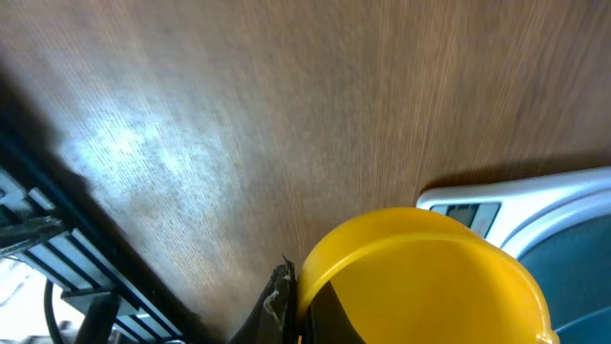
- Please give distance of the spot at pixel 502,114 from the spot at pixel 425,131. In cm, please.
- About 5.4 cm.
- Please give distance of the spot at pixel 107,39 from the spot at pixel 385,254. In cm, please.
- About 16.9 cm.
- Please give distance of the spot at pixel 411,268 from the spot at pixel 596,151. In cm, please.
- About 24.8 cm.
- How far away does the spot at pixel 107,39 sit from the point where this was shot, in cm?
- About 15.7 cm.
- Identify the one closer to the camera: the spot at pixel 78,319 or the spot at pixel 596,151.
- The spot at pixel 596,151.
